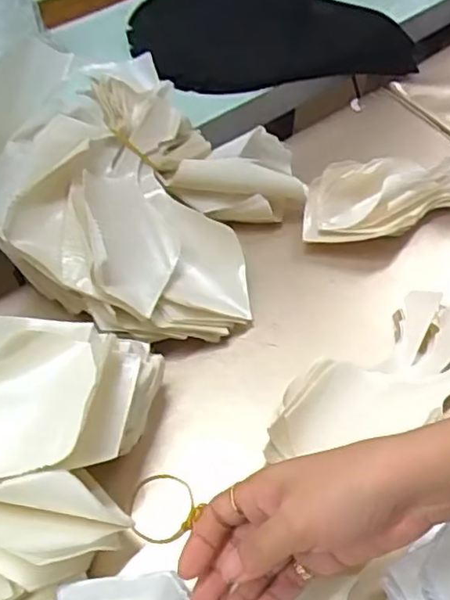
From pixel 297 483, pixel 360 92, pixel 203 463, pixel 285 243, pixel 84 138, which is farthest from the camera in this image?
pixel 360 92

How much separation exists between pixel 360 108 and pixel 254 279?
0.798ft

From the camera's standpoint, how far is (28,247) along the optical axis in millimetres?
432

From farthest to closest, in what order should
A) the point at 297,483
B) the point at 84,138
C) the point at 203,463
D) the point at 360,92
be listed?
the point at 360,92 → the point at 84,138 → the point at 203,463 → the point at 297,483

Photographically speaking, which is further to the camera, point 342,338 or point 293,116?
point 293,116

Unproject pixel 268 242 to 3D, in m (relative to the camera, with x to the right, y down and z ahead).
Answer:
(0.036, -0.047, 0.527)

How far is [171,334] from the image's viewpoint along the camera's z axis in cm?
44.8

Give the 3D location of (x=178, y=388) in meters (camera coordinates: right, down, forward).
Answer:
(-0.034, 0.064, 0.450)

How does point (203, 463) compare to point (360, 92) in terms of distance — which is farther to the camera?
point (360, 92)

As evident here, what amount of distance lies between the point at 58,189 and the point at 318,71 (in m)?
0.303

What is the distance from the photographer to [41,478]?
34.2 cm

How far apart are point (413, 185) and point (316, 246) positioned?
94mm

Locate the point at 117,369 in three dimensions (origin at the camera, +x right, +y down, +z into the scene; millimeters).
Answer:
(-63, 41, 370)

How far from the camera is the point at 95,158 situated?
471 mm

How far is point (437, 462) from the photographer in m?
0.285

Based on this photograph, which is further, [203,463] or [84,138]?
[84,138]

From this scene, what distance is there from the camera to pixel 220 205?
519 mm

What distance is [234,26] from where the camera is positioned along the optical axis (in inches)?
24.83

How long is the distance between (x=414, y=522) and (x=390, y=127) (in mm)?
436

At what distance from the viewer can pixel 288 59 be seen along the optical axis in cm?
60.5

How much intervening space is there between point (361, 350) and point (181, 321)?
141 millimetres

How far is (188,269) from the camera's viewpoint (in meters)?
0.456

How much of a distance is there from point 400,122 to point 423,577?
439 millimetres
